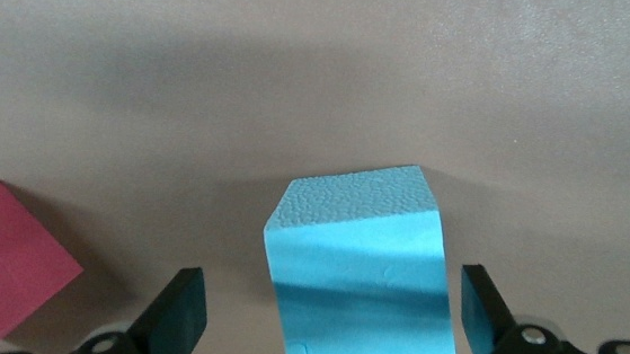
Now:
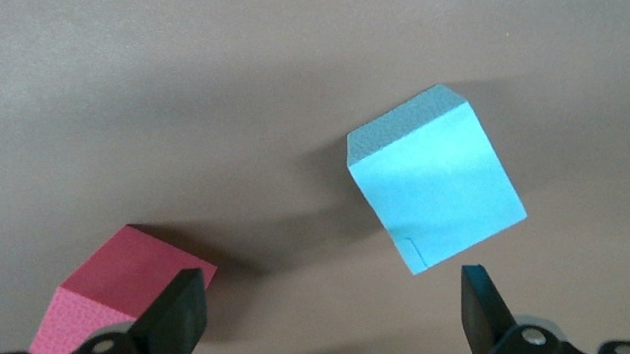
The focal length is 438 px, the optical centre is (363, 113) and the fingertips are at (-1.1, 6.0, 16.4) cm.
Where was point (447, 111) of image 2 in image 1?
[410, 212]
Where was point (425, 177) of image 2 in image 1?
[352, 281]
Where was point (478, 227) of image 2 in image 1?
out of view
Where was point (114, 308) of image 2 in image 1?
out of view
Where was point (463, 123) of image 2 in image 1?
[423, 235]
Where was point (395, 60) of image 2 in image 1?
[378, 119]
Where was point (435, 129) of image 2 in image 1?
[387, 227]
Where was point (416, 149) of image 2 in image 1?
[354, 242]
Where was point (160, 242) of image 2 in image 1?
[29, 217]
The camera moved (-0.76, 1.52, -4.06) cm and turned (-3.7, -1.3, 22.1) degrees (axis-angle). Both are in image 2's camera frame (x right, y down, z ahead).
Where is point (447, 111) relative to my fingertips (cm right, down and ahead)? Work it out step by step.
Same point in image 1: (410, 212)
Lens distortion: small
Corrected for the turn = (410, 212) rotated by (3.7, 1.3, -22.1) degrees = (448, 157)
Parallax in y = 157 - 111 = 46 px
Pixels from centre = 157 - 113 = 44 px
Depth = (focal length * move down - pixels from centre * move ahead) / parallax = (438 * 1.52 - 44 * (-4.06)) / 46 = (665.76 - (-178.64)) / 46 = 844.4 / 46 = 18.4 cm
Right of the camera = (x - centre x) * depth / focal length = (447 - 363) * 18.4 / 438 = 3.5 cm
Down from the camera = (y - centre y) * depth / focal length = (111 - 113) * 18.4 / 438 = -0.1 cm
From the fingertips = (right, down, depth) - fingertips = (3.5, -0.1, 18.4) - (-1.1, 6.0, 16.4) = (4.6, -6.1, 2.0) cm
Between the fingers? no
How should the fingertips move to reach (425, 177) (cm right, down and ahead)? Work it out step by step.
Same point in image 1: (352, 281)
Lens distortion: small
Corrected for the turn = (352, 281) rotated by (3.7, 1.3, -22.1) degrees = (419, 240)
Parallax in y = 240 - 177 = 63 px
Pixels from centre = 240 - 113 = 127 px
Depth = (focal length * move down - pixels from centre * move ahead) / parallax = (438 * 1.52 - 127 * (-4.06)) / 63 = (665.76 - (-515.62)) / 63 = 1181.38 / 63 = 18.8 cm
Right of the camera = (x - centre x) * depth / focal length = (425 - 363) * 18.8 / 438 = 2.7 cm
Down from the camera = (y - centre y) * depth / focal length = (177 - 113) * 18.8 / 438 = 2.7 cm
From the fingertips = (right, down, depth) - fingertips = (2.7, 2.7, 18.8) - (-1.1, 6.0, 16.4) = (3.8, -3.3, 2.4) cm
Between the fingers? no
